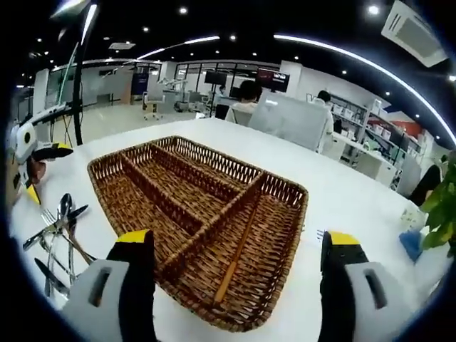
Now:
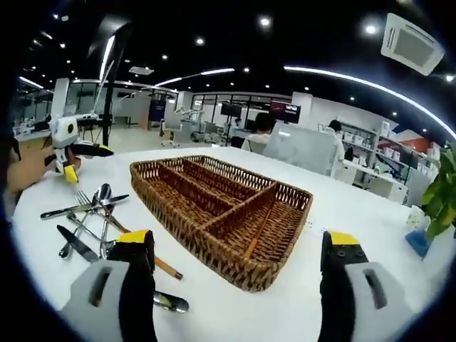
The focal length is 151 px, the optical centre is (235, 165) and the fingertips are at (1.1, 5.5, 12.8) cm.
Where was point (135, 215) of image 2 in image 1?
[96, 230]
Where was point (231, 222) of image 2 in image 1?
[203, 243]
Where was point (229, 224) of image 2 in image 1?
[200, 246]
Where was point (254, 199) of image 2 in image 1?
[233, 205]
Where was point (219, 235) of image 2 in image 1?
[186, 260]
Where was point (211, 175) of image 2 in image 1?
[182, 165]
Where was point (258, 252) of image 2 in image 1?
[238, 280]
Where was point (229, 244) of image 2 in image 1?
[200, 272]
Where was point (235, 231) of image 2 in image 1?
[208, 251]
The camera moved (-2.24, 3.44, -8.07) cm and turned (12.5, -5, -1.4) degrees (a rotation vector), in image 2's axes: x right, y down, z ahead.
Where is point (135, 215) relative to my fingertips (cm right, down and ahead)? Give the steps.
Match in image 1: (96, 230)
Lens distortion: too large to triangulate
Depth by eye ≈ 20.5 cm
Right of the camera ≈ -17.3 cm
Down from the camera ≈ 8.6 cm
Offset = (right, down, depth) - fingertips = (-17.3, 8.6, 20.5) - (1.1, 5.5, 12.8) = (-18.4, 3.1, 7.7) cm
Between the fingers? no
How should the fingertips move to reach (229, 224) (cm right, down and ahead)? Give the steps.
Match in image 1: (200, 246)
Lens distortion: too large to triangulate
Depth by eye ≈ 21.3 cm
Right of the camera ≈ -0.9 cm
Down from the camera ≈ 8.9 cm
Offset = (right, down, depth) - fingertips = (-0.9, 8.9, 21.3) - (1.1, 5.5, 12.8) = (-2.0, 3.4, 8.5) cm
Between the fingers? no
